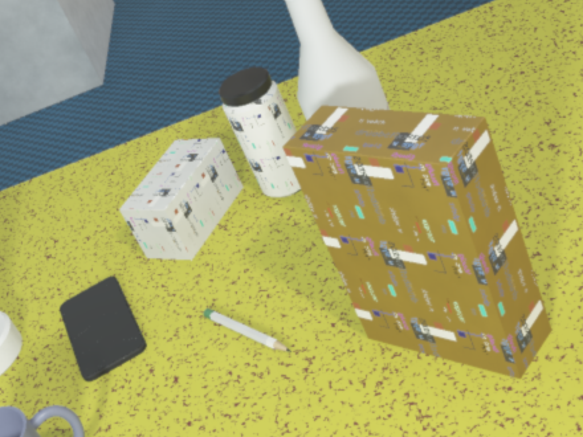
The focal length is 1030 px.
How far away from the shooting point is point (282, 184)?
1167 mm

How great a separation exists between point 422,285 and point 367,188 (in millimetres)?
101

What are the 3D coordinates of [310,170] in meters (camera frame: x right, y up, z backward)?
(0.015, 0.039, -0.825)

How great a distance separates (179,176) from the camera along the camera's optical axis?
1154mm

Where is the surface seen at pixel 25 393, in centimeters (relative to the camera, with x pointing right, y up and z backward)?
(-27.9, -18.5, -107.0)

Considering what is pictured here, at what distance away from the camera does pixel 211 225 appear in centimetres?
118.1

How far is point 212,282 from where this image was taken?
3.626ft

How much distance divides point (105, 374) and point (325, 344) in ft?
0.788

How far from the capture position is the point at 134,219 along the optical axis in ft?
3.763

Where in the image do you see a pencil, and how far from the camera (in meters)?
[244, 330], 1.009 meters

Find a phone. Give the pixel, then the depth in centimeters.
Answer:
(101, 329), 109.8 centimeters

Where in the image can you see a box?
(182, 199)

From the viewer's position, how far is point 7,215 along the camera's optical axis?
4.594 feet

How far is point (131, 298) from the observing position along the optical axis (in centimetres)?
113.6

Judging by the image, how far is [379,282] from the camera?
0.876 m
